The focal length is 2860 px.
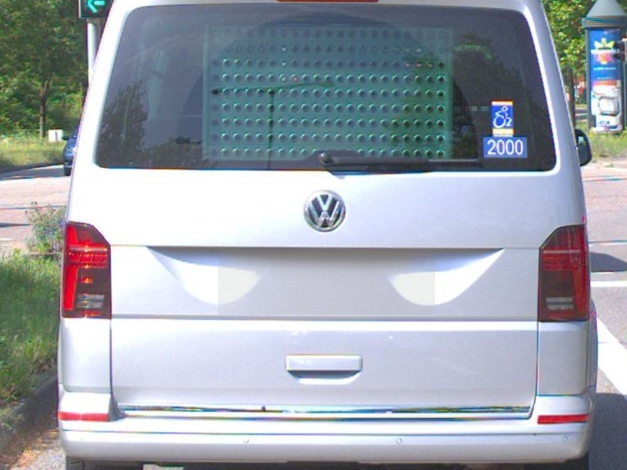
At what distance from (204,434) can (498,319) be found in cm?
101

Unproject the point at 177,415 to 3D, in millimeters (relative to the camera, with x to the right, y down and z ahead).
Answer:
(-437, 576, 9263)

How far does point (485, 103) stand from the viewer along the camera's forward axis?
9.24 m

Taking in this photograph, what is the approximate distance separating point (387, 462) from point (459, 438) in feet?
0.80

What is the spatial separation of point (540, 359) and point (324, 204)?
916mm

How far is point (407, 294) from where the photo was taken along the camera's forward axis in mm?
9237

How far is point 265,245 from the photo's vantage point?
924 centimetres

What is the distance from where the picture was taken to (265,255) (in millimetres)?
9569

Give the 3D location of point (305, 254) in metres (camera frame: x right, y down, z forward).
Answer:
(-0.03, 0.06, 9.52)

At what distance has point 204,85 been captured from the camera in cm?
927

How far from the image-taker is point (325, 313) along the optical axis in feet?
30.1

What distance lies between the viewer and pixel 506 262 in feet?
30.2

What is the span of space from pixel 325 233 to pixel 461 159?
0.50 meters

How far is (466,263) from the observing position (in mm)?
9285

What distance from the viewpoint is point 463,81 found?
9.30 m

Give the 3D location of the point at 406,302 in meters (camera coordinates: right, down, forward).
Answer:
(0.30, 0.22, 9.24)
